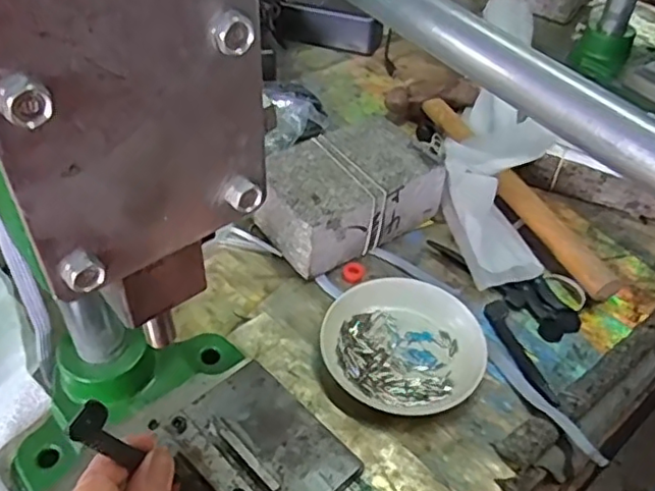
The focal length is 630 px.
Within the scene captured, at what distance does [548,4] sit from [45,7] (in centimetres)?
88.8

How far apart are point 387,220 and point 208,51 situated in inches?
15.17

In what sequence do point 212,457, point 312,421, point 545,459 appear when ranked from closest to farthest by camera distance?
point 212,457, point 312,421, point 545,459

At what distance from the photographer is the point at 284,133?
2.041 feet

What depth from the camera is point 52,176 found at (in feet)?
0.52

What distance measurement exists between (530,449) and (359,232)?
210mm

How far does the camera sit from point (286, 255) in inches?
21.25

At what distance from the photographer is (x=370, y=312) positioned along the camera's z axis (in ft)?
1.64

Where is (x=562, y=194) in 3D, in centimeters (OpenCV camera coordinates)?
(22.8, -5.0, 62.0)

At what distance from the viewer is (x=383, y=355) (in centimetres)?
47.6

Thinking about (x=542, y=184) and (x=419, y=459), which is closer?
(x=419, y=459)

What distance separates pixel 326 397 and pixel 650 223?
0.36 m

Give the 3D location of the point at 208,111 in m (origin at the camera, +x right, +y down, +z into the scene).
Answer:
(-0.034, -0.038, 0.180)

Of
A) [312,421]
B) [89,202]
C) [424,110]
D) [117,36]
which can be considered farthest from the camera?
[424,110]

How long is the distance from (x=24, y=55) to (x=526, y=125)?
1.579ft

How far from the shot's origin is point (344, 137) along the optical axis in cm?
57.5

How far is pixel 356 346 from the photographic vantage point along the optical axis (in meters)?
0.48

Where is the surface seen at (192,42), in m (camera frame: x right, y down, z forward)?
(-0.035, -0.053, 0.164)

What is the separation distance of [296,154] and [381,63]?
0.29m

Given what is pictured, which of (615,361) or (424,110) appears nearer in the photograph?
(615,361)

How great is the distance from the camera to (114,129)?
0.16 m

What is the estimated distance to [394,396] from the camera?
0.45m

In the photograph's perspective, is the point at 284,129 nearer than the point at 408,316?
No
